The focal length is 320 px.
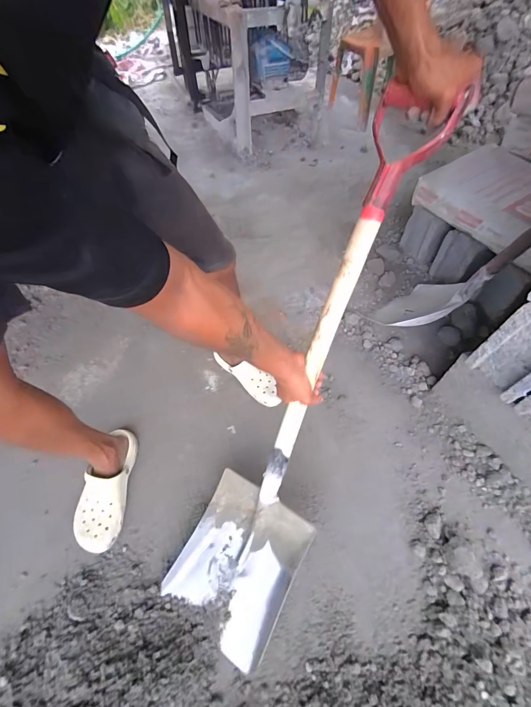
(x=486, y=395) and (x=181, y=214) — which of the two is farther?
(x=486, y=395)

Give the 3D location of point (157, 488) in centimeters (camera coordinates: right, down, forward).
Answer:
(-27.7, 34.6, 82.6)

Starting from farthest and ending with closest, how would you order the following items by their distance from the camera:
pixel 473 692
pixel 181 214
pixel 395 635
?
1. pixel 395 635
2. pixel 473 692
3. pixel 181 214

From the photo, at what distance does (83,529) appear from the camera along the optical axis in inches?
28.32

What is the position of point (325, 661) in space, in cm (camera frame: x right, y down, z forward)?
(11.4, 58.8, 61.4)

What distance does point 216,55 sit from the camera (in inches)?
75.63

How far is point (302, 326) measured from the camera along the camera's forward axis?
1.079 metres

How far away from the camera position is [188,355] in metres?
1.013

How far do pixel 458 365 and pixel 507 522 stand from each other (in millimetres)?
379

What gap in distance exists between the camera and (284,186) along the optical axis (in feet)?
5.357

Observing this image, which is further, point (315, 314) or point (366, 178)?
point (366, 178)

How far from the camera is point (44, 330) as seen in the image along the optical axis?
42.47 inches

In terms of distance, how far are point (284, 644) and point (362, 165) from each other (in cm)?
203.8

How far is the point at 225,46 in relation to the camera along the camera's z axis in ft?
6.149

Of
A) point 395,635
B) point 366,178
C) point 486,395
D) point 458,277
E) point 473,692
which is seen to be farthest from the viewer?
point 366,178

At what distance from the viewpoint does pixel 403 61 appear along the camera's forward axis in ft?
1.287

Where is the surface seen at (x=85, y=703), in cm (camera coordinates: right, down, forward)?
(-30.8, 59.9, 55.4)

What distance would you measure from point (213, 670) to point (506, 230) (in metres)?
1.282

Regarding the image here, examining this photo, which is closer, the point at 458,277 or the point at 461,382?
the point at 461,382

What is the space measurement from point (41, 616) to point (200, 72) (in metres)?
2.752

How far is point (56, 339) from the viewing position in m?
1.064

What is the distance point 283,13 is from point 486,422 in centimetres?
192.8

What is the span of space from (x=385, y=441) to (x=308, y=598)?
0.409m
